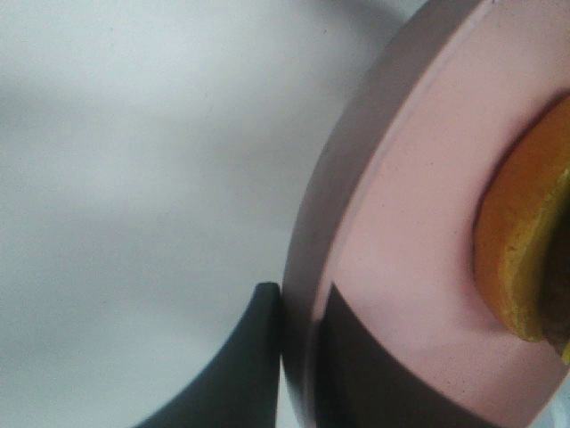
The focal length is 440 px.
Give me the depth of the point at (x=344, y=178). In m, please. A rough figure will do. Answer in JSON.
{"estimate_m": 0.09}
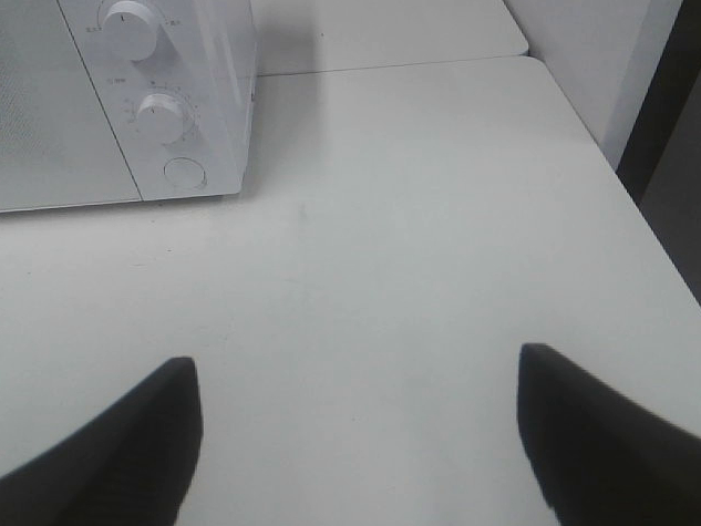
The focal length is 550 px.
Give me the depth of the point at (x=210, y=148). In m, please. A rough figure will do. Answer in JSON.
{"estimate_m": 0.48}
